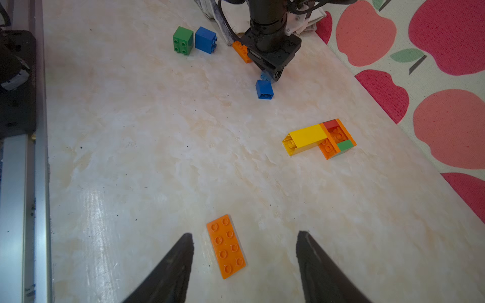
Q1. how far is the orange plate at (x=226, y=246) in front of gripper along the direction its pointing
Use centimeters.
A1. Approximately 8.3 cm.

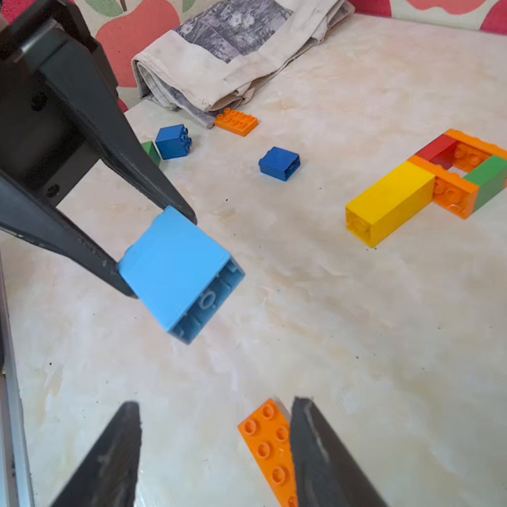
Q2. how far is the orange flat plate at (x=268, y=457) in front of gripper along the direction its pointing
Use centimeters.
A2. Approximately 8.3 cm.

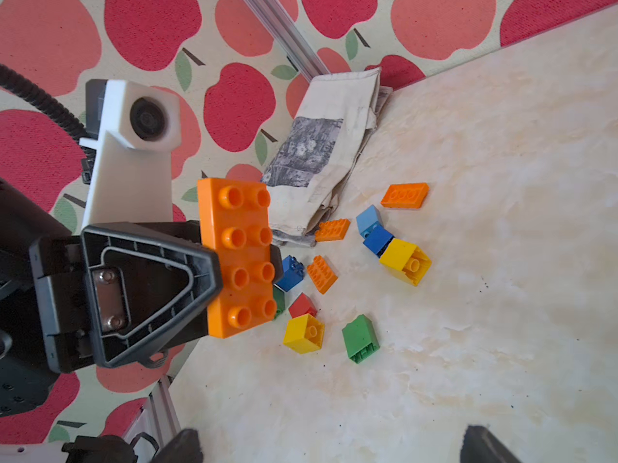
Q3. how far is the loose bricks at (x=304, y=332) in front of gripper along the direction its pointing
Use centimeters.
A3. Approximately 25.8 cm.

